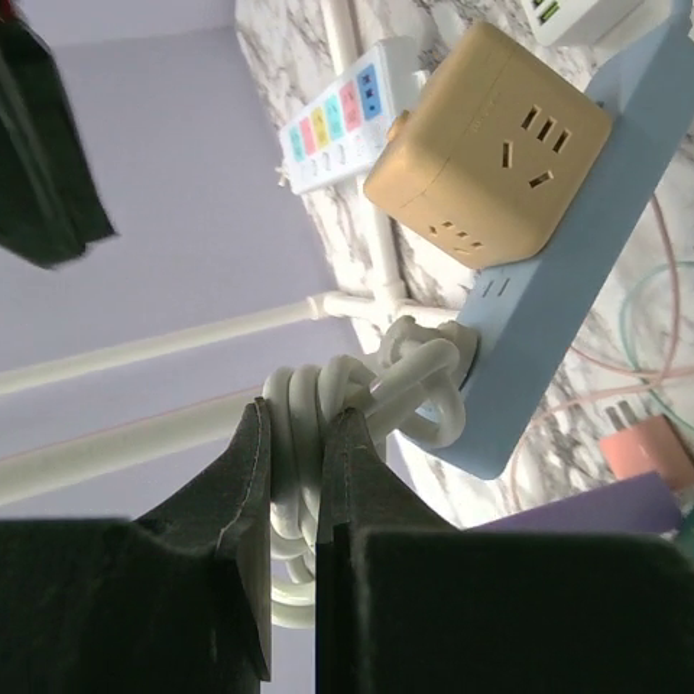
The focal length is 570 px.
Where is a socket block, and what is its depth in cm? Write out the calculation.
Pixel: (480, 169)
Edges: (420, 105), (567, 207)
Size in the image = √((567 − 420)² + (207 − 105)²) = 179 px
Actual size ≈ 5.7 cm
Depth = focal length × actual size / size in the image = 570 × 5.7 / 179 = 18.2 cm
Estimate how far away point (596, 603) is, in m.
0.032
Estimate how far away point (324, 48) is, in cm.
61.2
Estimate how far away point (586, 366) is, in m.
0.384
